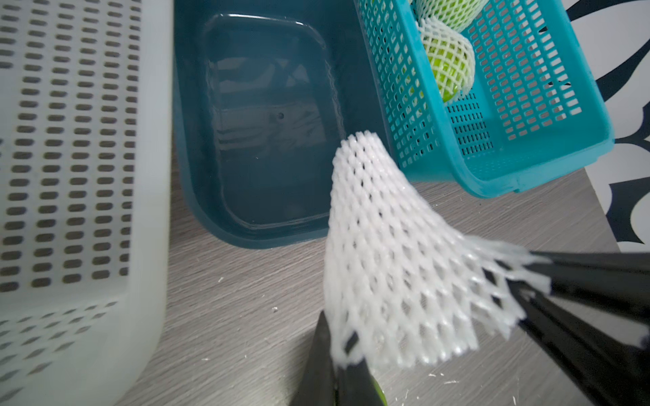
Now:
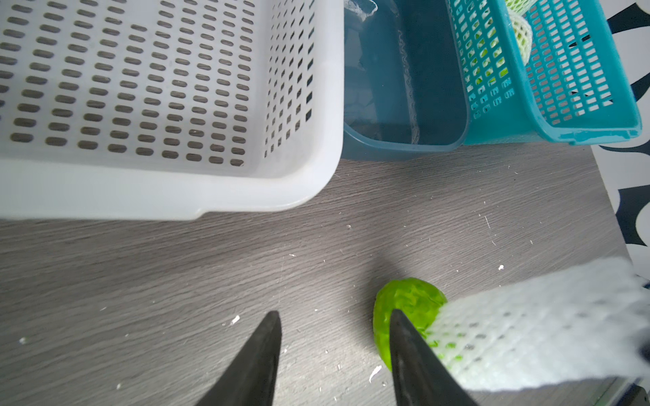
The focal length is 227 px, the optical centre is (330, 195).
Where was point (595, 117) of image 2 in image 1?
[563, 127]
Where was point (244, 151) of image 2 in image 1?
hidden
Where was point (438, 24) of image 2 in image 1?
[359, 62]
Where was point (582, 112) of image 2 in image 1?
[549, 122]
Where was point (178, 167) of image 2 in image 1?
[54, 293]
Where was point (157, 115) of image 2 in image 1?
[25, 237]
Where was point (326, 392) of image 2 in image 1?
out of view
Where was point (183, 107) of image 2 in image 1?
[58, 219]
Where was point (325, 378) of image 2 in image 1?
out of view
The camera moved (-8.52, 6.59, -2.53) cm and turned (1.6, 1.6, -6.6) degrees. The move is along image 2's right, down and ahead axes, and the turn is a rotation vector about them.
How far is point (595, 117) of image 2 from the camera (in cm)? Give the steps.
Match in image 1: (563, 127)
Lens distortion: small
Without the rotation = (563, 127) rotated by (-1.6, -1.6, 6.6) degrees = (555, 161)
Disparity in y = 161 − 117 = 44 px
Pixels from centre = 161 − 195 = -34 px
Depth = (focal length × move down − pixels from centre × move ahead) / disparity = (227 × 6.59 − (-34) × (-2.53)) / 44 = (1495.93 − 86.02) / 44 = 1409.91 / 44 = 32.0 cm
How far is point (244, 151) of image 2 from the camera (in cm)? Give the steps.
Match in image 1: hidden, so can't triangulate
Estimated depth ≈ 19.9 cm
